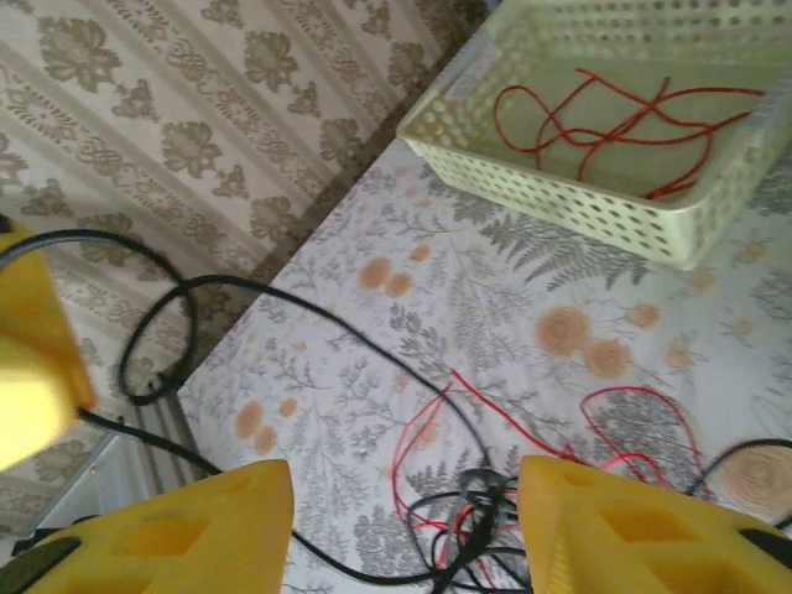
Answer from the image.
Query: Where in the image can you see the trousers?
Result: I can't spot any trousers.
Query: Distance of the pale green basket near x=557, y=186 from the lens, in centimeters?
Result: about 34.2 centimeters
